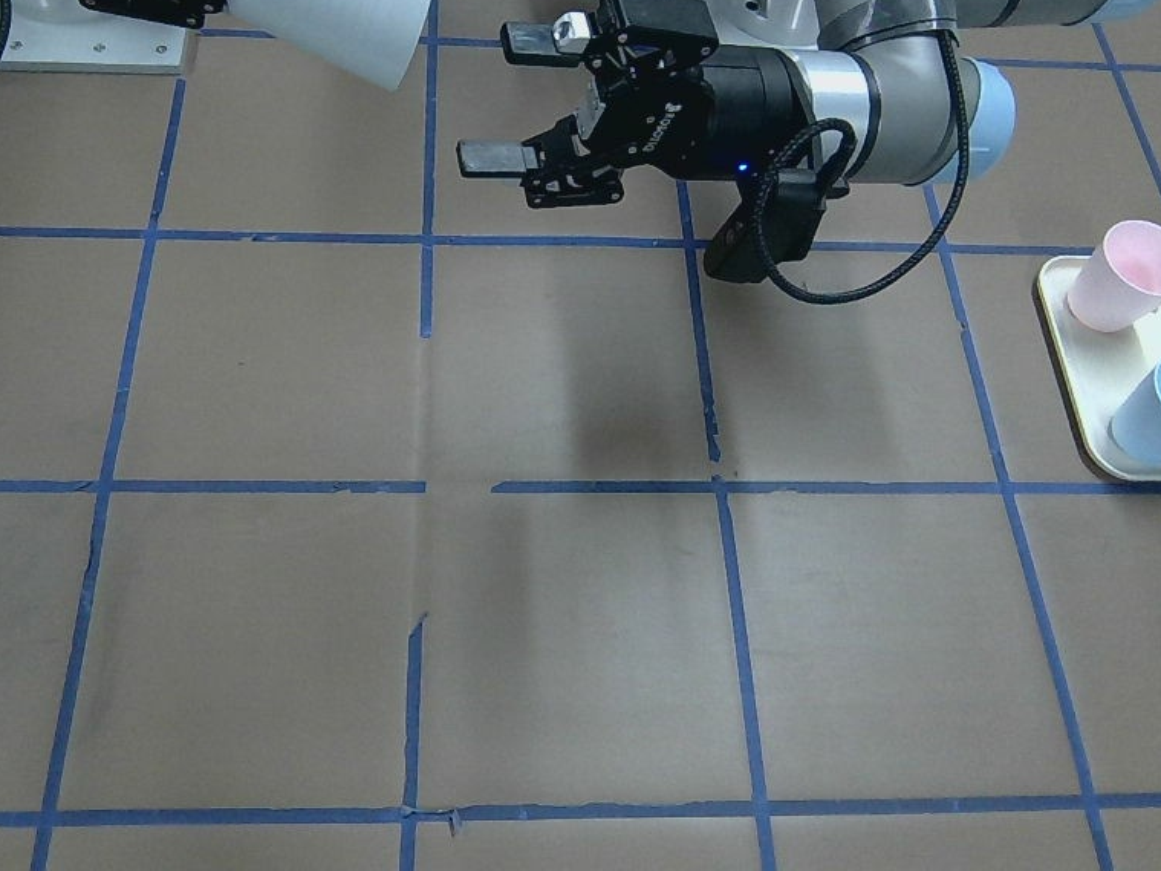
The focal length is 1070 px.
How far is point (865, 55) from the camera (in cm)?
61.1
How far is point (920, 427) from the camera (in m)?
0.90
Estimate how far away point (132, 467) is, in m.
0.85
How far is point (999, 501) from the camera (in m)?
0.87
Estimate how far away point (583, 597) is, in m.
0.81
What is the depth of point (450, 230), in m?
0.98
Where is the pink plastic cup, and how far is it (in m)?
(1137, 267), 0.938 m
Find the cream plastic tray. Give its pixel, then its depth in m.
(1157, 398), 0.847 m
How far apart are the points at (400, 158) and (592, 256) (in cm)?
20.7
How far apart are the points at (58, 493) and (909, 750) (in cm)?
66.8
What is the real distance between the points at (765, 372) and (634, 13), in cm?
47.5
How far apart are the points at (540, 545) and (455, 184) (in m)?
0.35
